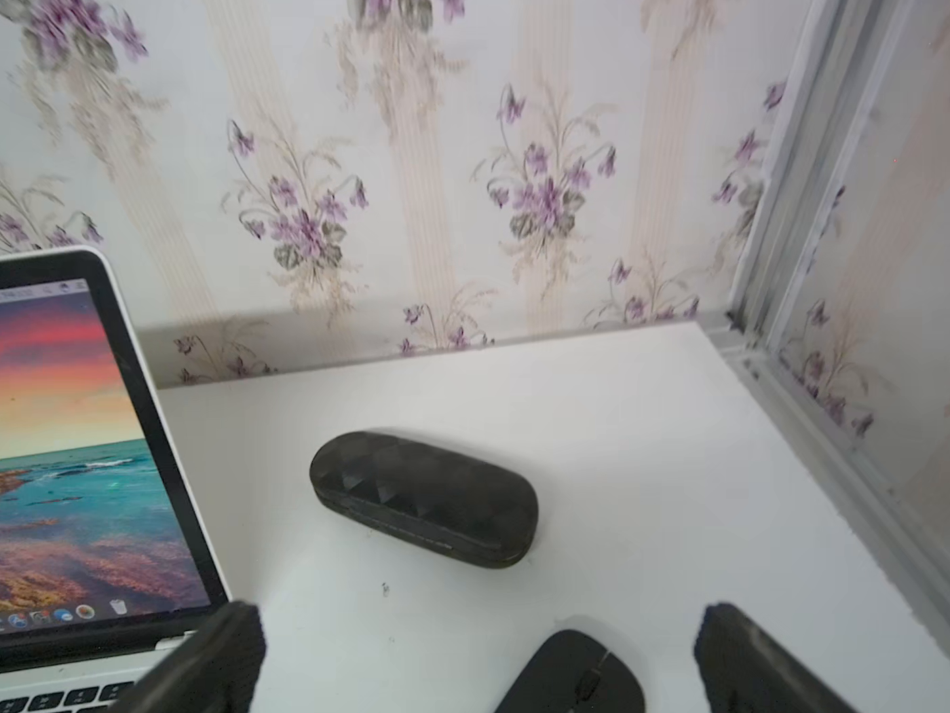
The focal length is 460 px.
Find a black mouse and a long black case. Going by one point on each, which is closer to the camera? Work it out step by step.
Black mouse: pixel (562, 701), depth ≈ 21.4 cm
Long black case: pixel (425, 497), depth ≈ 28.4 cm
Comparison: 21.4 < 28.4
Closer: black mouse
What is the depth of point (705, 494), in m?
0.31
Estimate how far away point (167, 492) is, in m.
0.23
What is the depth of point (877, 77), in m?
0.34
